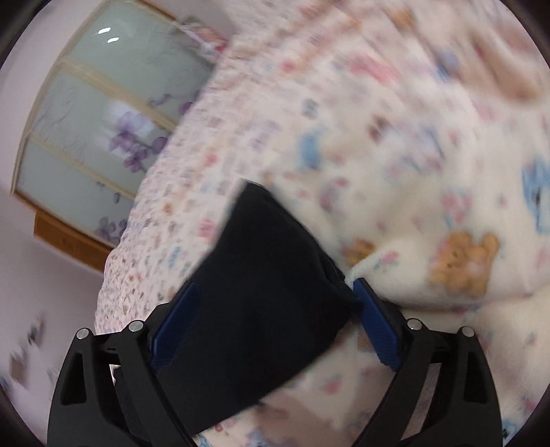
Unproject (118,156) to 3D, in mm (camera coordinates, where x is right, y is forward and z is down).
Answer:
(-1538, 1591, -656)

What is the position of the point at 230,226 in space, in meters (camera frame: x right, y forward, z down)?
(-0.040, 0.190, 0.003)

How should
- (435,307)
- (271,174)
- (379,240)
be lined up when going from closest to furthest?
(435,307) → (379,240) → (271,174)

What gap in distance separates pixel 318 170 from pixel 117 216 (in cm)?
248.0

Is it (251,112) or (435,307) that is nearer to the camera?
(435,307)

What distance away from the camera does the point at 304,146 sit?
0.546ft

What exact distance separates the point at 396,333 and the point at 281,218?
110mm

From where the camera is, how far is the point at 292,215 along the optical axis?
0.152 metres

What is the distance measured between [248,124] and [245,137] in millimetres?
24

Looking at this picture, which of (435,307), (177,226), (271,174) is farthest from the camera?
(177,226)

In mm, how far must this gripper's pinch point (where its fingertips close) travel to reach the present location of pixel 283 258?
18

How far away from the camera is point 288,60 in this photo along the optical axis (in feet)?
0.841

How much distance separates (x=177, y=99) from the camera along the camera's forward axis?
158.1cm

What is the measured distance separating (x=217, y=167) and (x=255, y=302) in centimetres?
22.9

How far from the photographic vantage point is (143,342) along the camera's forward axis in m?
0.060

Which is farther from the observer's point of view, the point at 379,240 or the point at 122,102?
the point at 122,102

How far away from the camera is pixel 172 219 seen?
0.382 metres

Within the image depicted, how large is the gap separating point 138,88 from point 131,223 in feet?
4.516

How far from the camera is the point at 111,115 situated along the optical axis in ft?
4.427

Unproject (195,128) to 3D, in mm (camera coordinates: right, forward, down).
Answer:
(-280, 659, -337)

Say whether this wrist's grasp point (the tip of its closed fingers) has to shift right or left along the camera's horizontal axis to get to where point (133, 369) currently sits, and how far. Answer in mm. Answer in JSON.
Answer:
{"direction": "left", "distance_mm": 44}

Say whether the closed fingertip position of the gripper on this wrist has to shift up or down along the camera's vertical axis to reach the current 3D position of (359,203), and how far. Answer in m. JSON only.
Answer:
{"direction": "up", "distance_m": 0.048}

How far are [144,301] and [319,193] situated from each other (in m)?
0.392

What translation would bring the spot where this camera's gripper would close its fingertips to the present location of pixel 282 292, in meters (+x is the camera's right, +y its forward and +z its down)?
(0.003, 0.003, 0.008)

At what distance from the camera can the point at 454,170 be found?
0.071 metres

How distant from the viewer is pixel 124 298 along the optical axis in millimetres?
486

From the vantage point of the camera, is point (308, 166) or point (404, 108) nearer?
point (404, 108)
